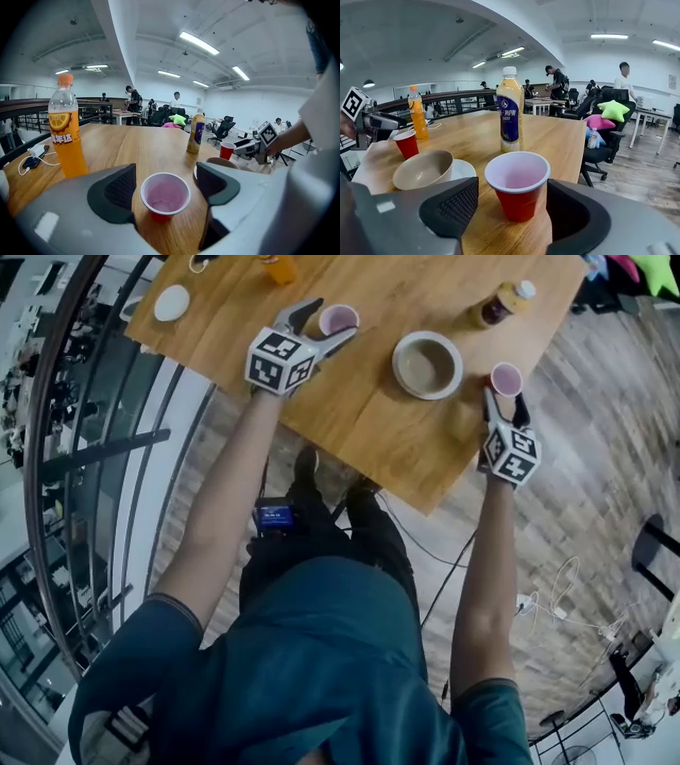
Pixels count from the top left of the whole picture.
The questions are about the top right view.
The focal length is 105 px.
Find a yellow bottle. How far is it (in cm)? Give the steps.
Pixel: (510, 119)
Edges: (498, 109), (523, 108)
Size in the image = √((523 - 498)² + (109 - 108)²) = 25 px
True size ≈ 5.5 cm
Depth = focal length · true size / size in the image = 105 · 5.5 / 25 = 23.1 cm
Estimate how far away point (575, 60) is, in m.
3.858
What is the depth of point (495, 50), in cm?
482.2
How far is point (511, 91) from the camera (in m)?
0.214
